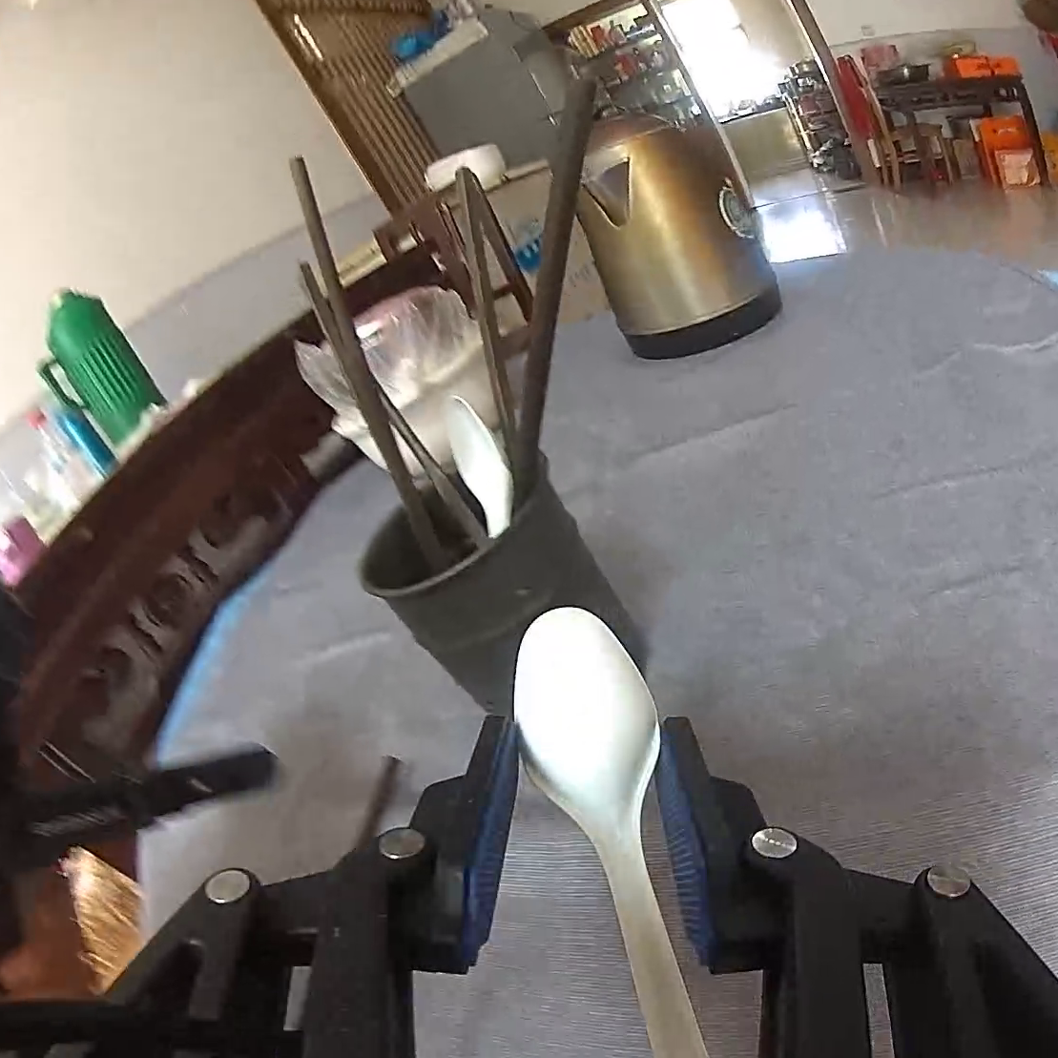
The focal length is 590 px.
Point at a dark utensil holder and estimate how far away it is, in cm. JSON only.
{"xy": [471, 613], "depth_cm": 18.1}
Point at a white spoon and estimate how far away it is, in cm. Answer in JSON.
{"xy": [588, 716], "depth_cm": 11.6}
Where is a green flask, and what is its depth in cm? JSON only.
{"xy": [111, 381], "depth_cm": 68.2}
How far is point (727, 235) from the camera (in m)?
0.410
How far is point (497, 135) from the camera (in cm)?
221.8
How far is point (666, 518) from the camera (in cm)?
32.5
